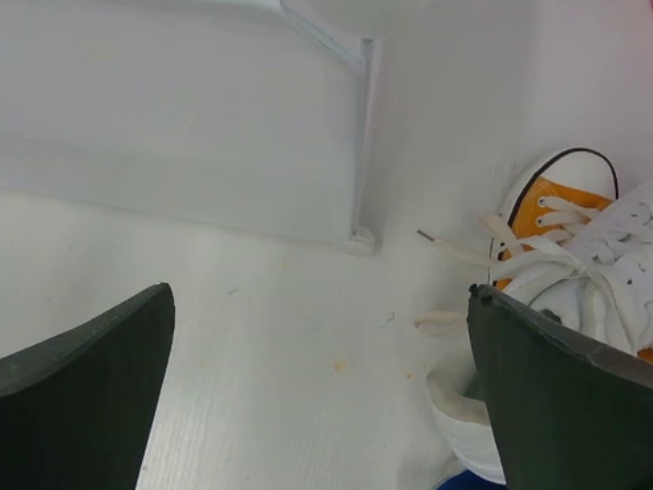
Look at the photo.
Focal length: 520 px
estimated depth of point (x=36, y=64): 23.3 centimeters.
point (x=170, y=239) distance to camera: 47.2 centimeters.
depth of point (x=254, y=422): 42.9 centimeters.
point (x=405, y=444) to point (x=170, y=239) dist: 26.9 centimeters.
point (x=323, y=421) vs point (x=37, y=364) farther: Point (x=323, y=421).
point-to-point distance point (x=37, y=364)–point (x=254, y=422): 36.3 centimeters.
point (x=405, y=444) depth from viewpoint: 42.0 centimeters.
